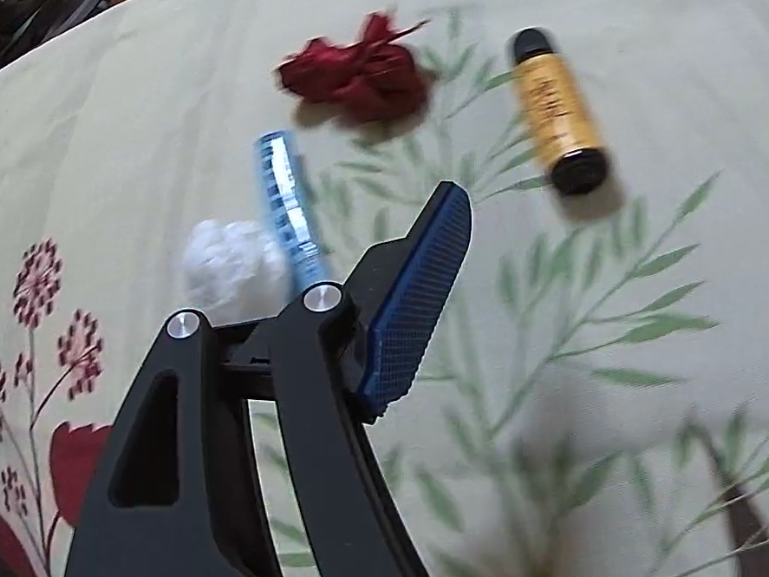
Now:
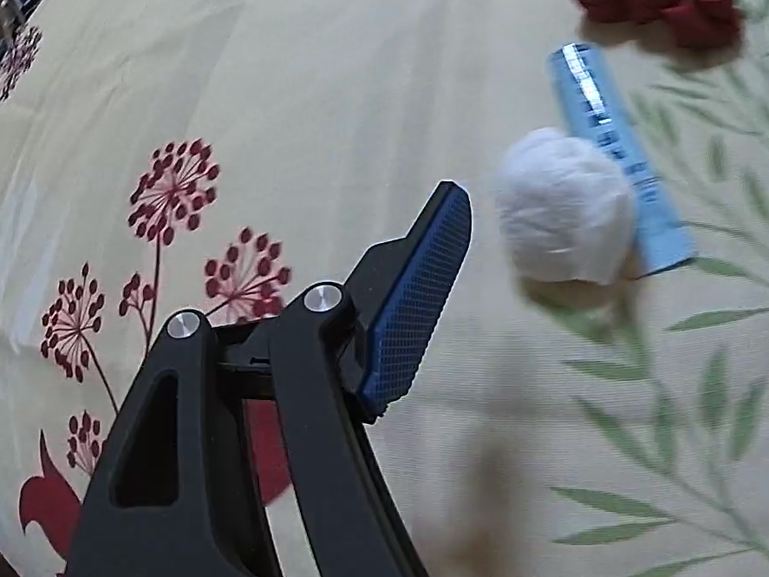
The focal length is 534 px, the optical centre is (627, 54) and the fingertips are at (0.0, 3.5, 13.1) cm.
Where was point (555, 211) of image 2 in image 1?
[206, 292]
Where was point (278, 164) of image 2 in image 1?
[95, 256]
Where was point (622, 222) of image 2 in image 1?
[256, 299]
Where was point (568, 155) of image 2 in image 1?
[216, 243]
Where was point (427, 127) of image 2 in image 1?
[180, 217]
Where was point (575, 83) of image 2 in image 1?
[265, 170]
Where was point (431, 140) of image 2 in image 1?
[181, 228]
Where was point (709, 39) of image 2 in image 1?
[387, 111]
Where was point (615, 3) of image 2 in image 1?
[305, 88]
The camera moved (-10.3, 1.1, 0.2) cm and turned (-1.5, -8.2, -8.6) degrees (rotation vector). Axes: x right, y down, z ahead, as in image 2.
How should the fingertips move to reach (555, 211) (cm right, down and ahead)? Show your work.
Same point in image 1: (206, 292)
Lens distortion: too large to triangulate
Estimated depth: about 13.1 cm
Right of the camera: about -1.8 cm
Down from the camera: about 4.0 cm
Offset = (right, down, depth) - fingertips = (-1.8, 4.0, 13.1) - (0.0, 3.5, 13.1) = (-1.8, 0.5, 0.0) cm
Between the fingers? yes
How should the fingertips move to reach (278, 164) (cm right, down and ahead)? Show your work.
Same point in image 1: (95, 256)
Lens distortion: too large to triangulate
Estimated depth: about 17.2 cm
Right of the camera: about -13.6 cm
Down from the camera: about 4.3 cm
Offset = (right, down, depth) - fingertips = (-13.6, 4.3, 17.2) - (0.0, 3.5, 13.1) = (-13.6, 0.8, 4.1) cm
Between the fingers? no
